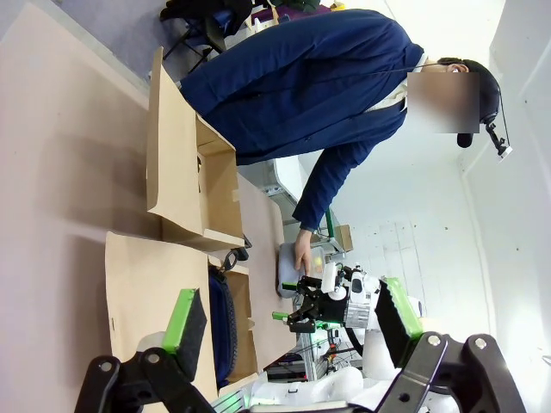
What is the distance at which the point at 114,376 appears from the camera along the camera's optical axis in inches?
3.14

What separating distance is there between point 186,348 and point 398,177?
4068 millimetres

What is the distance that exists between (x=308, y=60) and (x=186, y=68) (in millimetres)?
1811

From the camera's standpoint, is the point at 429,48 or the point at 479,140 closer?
the point at 429,48

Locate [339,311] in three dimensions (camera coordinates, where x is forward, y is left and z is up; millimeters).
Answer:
(669, -144, -227)

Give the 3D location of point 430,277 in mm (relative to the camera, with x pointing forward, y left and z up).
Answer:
(3278, -1800, -774)

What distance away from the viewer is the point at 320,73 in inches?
28.60

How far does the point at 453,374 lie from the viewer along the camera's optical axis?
8.3 centimetres

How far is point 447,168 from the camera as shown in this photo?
3666 mm

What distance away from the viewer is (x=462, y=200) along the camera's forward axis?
3.467 meters

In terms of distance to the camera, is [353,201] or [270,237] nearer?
[270,237]

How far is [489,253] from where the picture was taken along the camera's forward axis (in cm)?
306.8

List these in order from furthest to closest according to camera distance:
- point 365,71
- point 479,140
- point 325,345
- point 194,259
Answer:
1. point 479,140
2. point 325,345
3. point 365,71
4. point 194,259

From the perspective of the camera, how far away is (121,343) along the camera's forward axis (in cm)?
30.6

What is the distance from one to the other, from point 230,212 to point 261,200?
1.368 feet

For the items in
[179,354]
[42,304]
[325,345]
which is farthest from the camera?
[325,345]

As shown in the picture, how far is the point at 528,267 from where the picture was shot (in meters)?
2.311

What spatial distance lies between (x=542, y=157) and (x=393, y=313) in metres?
3.034

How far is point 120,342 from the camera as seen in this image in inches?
12.04

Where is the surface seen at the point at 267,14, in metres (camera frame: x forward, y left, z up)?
(2.222, 0.067, 1.623)

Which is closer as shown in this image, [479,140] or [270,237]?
[270,237]

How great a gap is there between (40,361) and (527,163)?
3.376 m

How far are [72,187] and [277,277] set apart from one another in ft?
2.827
